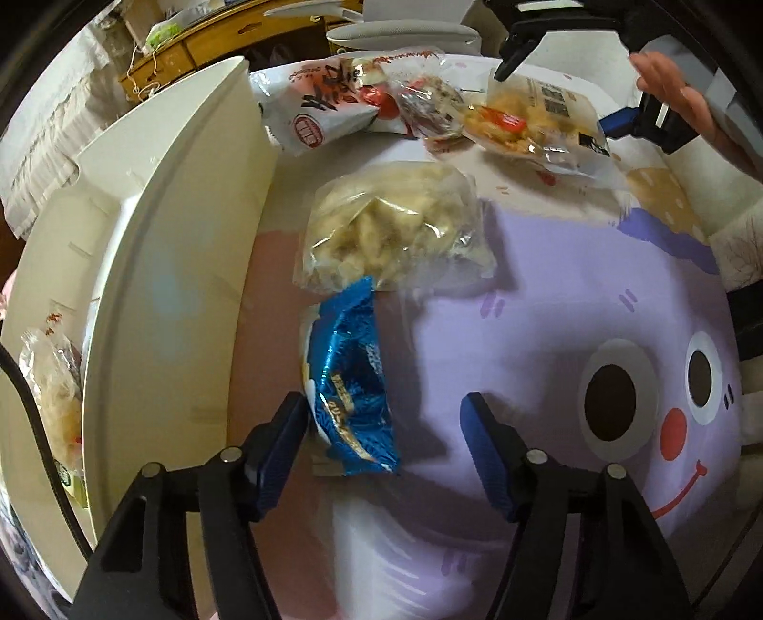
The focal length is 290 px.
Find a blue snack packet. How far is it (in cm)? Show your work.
Location: (343, 377)
Edge pixels: (304, 385), (382, 373)
Span in pixels = sqrt((382 - 304)^2 + (385 - 373)^2) = 79 px
Physical span: about 3.0 cm
Distance = focal length * physical span / span in pixels = 290 * 3.0 / 79 = 11.0 cm
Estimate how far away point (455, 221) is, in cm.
11.2
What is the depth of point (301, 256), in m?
0.149
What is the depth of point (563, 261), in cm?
13.6
